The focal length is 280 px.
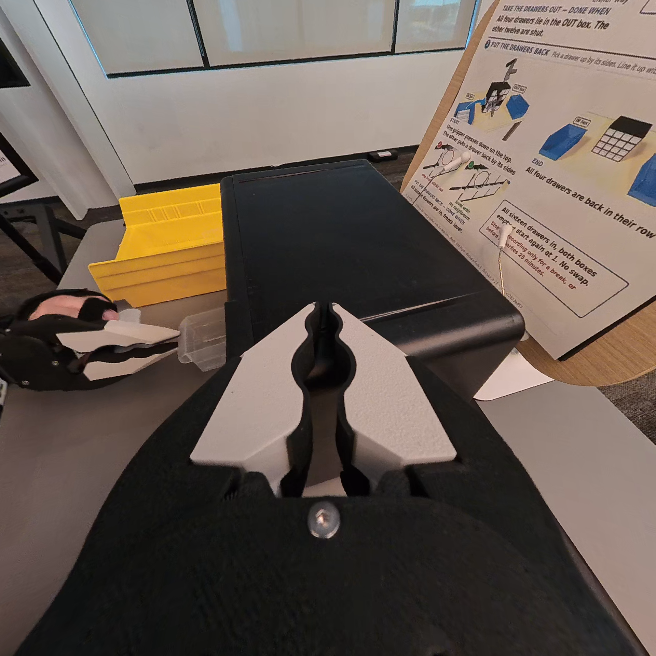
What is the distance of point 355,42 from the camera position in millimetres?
2252

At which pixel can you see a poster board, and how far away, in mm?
(568,177), 215 mm

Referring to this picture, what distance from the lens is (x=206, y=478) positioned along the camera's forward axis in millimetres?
61

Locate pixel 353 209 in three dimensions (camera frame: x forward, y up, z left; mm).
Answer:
(234, 101, -22)

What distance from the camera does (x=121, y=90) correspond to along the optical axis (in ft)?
6.657

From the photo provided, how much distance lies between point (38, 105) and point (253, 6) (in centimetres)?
162.2

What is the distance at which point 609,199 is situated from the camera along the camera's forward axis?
0.192 metres

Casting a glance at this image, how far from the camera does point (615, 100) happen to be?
0.189 meters

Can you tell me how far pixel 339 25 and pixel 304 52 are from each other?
0.323m

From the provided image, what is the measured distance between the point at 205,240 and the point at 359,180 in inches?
17.65

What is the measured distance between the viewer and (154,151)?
2327 millimetres

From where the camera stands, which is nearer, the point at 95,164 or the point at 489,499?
the point at 489,499

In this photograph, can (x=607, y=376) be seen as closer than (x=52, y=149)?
Yes

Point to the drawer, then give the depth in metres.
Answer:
(202, 337), 0.317 metres

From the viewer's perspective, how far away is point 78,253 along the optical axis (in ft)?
1.927

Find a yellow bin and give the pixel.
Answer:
[160, 248]

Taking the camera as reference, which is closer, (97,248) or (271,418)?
(271,418)

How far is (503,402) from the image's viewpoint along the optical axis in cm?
34.4

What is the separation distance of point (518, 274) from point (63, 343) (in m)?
0.431

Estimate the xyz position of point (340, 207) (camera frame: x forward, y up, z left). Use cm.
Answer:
(23.6, 10.3, -1.1)

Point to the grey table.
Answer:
[89,443]
